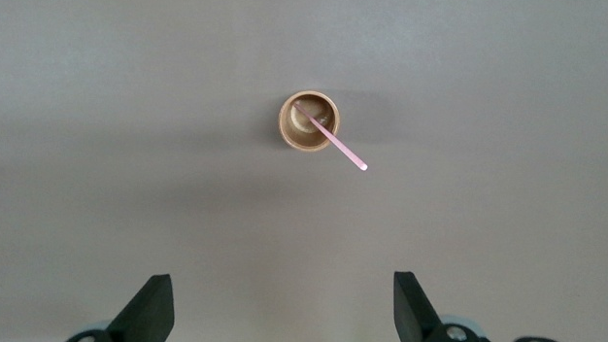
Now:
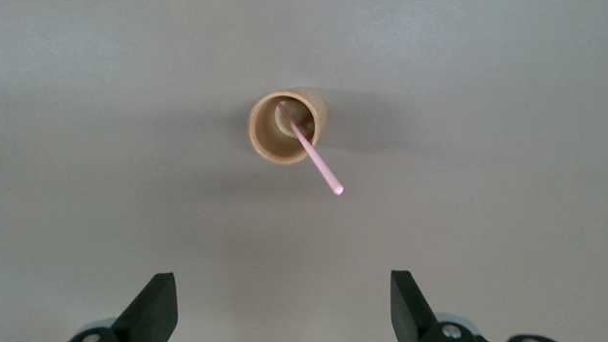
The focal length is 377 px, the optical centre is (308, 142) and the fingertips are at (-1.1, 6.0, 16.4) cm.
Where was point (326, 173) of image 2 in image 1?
[351, 156]
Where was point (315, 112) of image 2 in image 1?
[335, 107]
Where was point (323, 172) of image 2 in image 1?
[348, 155]
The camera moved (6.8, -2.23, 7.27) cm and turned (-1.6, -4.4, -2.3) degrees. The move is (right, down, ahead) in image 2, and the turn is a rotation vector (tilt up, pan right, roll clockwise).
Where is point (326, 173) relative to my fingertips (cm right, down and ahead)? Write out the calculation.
In image 1: (351, 156)
Lens distortion: small
With the camera's turn undone = (351, 156) rotated by (1.6, 4.4, 2.3) degrees = (380, 148)
Shift in x = 380 - 326 = 54 px
Pixels from centre = 380 - 308 = 72 px
Depth = (focal length * move right - pixels from centre * move ahead) / shift = (377 * 6.8 - 72 * 7.27) / 54 = (2563.6 - 523.44) / 54 = 2040.16 / 54 = 37.8 cm
Right of the camera = (x - centre x) * depth / focal length = (326 - 308) * 37.8 / 377 = 1.8 cm
Down from the camera = (y - centre y) * depth / focal length = (173 - 142) * 37.8 / 377 = 3.1 cm
Offset = (right, down, depth) - fingertips = (1.8, 3.1, 37.8) - (-1.1, 6.0, 16.4) = (2.9, -2.9, 21.4) cm
Between the fingers? no
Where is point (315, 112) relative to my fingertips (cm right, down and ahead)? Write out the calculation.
In image 1: (335, 107)
Lens distortion: small
With the camera's turn undone = (335, 107) rotated by (1.6, 4.4, 2.3) degrees = (366, 98)
Shift in x = 366 - 315 = 51 px
Pixels from centre = 366 - 308 = 58 px
Depth = (focal length * move right - pixels from centre * move ahead) / shift = (377 * 6.8 - 58 * 7.27) / 51 = (2563.6 - 421.66) / 51 = 2141.94 / 51 = 42.0 cm
Right of the camera = (x - centre x) * depth / focal length = (315 - 308) * 42.0 / 377 = 0.8 cm
Down from the camera = (y - centre y) * depth / focal length = (112 - 142) * 42.0 / 377 = -3.3 cm
Offset = (right, down, depth) - fingertips = (0.8, -3.3, 42.0) - (-1.1, 6.0, 16.4) = (1.9, -9.3, 25.6) cm
Between the fingers? no
